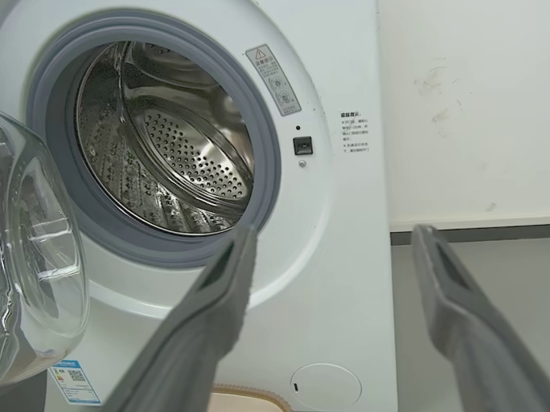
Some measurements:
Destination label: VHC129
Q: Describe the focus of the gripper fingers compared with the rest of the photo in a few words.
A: Fingers blurry, background fairly sharp
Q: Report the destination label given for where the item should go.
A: The destination label is VHC129.
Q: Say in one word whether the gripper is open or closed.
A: Open
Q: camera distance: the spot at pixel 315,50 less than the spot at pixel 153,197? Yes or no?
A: yes
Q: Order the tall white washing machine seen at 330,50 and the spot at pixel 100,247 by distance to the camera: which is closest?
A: The tall white washing machine seen at 330,50 is closer to the camera.
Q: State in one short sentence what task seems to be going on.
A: The gripper seems to be loading or unloading a washing machine.
